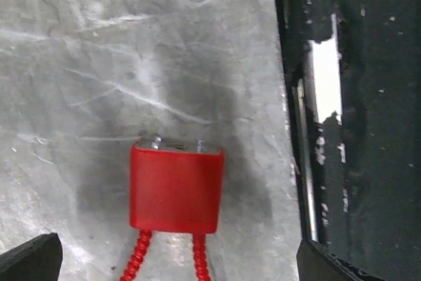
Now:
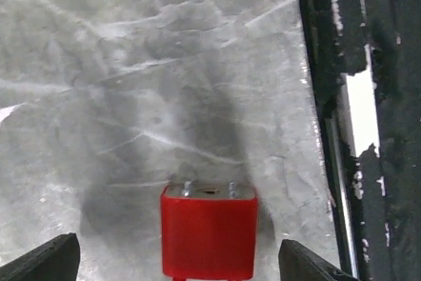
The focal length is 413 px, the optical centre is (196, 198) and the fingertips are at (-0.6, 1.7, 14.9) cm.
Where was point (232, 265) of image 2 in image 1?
[197, 221]
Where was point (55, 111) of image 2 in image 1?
[30, 60]
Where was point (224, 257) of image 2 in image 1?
[190, 213]
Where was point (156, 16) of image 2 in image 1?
out of view
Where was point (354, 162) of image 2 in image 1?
[317, 128]
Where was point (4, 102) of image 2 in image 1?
out of view
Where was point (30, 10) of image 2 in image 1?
out of view
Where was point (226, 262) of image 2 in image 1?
[191, 218]
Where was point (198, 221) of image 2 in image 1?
[166, 176]
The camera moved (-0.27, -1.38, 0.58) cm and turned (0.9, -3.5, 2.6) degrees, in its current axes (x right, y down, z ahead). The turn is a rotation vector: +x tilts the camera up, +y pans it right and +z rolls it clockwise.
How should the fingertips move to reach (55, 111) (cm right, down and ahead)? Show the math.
In image 1: (30, 60)
Lens distortion: small
Corrected for the turn = (30, 60) rotated by (-0.9, 3.5, -2.6) degrees = (54, 77)
Shift in y = 77 − 111 = -34 px
Pixels from centre = 77 − 198 = -121 px
Depth = (focal length × move down − pixels from centre × move ahead) ÷ shift = (413 × (-1.38) − (-121) × 0.58) ÷ (-34) = (-569.94 − (-70.18)) ÷ (-34) = -499.76 ÷ (-34) = 14.7 cm
Right of the camera = (x − centre x) × depth ÷ focal length = (55 − 196) × 14.7 ÷ 413 = -5.0 cm
Down from the camera = (y − centre y) × depth ÷ focal length = (111 − 198) × 14.7 ÷ 413 = -3.1 cm
Offset = (right, down, depth) − fingertips = (-5.0, -3.1, 14.7) − (-0.6, 1.7, 14.9) = (-4.4, -4.8, -0.2) cm
Is that point where the fingertips would close? no
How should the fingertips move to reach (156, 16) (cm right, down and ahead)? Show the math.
In image 1: out of view, so can't triangulate
Depth ≈ 13.4 cm
Right of the camera = (x − centre x) × depth ÷ focal length = (156 − 196) × 13.4 ÷ 413 = -1.3 cm
Down from the camera = (y − centre y) × depth ÷ focal length = (16 − 198) × 13.4 ÷ 413 = -5.9 cm
Offset = (right, down, depth) − fingertips = (-1.3, -5.9, 13.4) − (-0.6, 1.7, 14.9) = (-0.7, -7.6, -1.5) cm
Is that point where the fingertips would close? no
